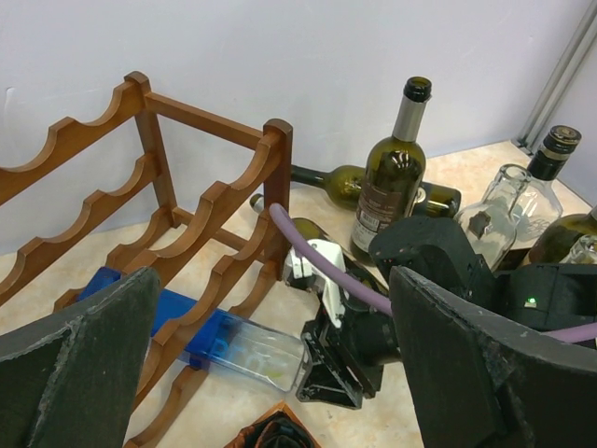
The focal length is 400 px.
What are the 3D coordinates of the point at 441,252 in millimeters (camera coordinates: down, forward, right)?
(21, 306, 105)

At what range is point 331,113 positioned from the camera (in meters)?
0.699

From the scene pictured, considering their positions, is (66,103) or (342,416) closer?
(342,416)

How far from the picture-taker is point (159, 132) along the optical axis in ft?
1.795

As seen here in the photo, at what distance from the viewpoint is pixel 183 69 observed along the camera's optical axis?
1.810 ft

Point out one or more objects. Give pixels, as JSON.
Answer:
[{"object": "clear blue bottle", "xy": [229, 343]}]

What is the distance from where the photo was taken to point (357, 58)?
2.114 ft

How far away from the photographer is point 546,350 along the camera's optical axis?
79 millimetres

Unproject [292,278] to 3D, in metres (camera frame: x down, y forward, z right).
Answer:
(0.048, 0.359, -0.006)

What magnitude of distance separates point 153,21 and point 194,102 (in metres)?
0.124

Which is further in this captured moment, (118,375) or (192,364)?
(192,364)

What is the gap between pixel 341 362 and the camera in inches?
14.95

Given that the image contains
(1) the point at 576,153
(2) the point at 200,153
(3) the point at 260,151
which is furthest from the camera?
(1) the point at 576,153

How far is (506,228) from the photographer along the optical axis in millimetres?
464

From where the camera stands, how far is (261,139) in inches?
16.55

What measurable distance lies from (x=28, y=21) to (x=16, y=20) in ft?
0.040

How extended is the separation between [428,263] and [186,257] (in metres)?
0.199

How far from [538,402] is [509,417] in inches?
0.41
